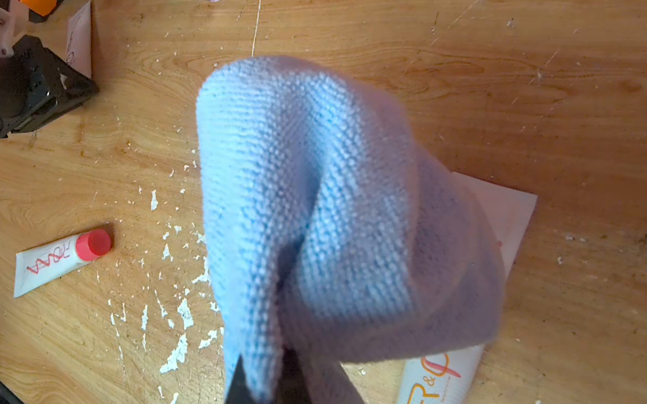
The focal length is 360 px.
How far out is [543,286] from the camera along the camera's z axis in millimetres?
248

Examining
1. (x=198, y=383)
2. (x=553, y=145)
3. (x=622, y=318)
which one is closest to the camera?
(x=622, y=318)

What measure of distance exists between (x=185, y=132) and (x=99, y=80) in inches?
6.91

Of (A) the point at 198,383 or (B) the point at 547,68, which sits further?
(A) the point at 198,383

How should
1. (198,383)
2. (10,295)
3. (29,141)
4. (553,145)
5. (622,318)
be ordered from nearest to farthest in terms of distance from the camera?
(622,318)
(553,145)
(198,383)
(10,295)
(29,141)

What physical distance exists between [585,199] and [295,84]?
0.23 meters

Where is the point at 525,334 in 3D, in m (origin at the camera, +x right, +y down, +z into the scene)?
(0.118, 0.071, 0.248)

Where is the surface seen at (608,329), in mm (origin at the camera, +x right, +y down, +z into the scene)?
(155, 63, 237)

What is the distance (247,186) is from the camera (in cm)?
8.0

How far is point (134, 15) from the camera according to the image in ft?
1.36

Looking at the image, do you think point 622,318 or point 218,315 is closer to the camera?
point 622,318

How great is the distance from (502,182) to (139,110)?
0.36m

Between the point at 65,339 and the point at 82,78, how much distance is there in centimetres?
27.1

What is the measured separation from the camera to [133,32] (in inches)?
16.15

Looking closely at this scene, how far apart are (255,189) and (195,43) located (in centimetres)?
36.1

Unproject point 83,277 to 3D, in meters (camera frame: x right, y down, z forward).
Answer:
(-0.263, 0.076, 0.369)

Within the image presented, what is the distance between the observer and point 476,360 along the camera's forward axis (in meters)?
0.24

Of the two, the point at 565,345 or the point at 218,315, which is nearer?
the point at 565,345

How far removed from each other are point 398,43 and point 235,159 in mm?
259

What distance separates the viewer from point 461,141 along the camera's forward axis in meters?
0.27

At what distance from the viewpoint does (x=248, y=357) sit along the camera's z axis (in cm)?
7.6

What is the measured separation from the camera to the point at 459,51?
11.15 inches

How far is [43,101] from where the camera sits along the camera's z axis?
323 mm
